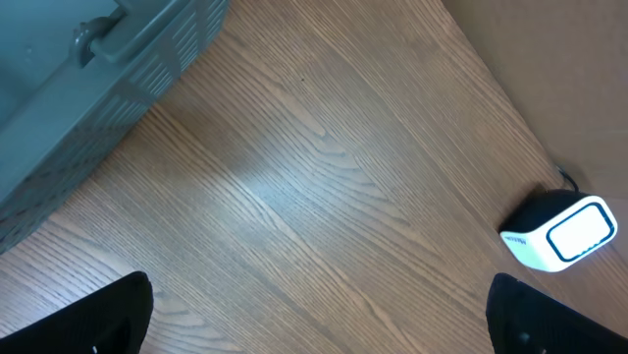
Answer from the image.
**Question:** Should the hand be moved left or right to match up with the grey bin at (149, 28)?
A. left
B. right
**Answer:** A.

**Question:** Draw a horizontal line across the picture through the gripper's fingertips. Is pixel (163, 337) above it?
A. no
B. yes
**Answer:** A.

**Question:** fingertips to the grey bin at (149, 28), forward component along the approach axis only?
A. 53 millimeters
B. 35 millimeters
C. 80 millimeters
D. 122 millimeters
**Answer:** A.

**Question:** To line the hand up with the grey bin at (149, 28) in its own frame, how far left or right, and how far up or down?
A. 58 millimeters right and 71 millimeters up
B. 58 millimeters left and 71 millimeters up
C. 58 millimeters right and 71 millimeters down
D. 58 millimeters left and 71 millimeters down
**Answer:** B.

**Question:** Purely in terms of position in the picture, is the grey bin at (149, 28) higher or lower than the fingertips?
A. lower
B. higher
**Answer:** B.

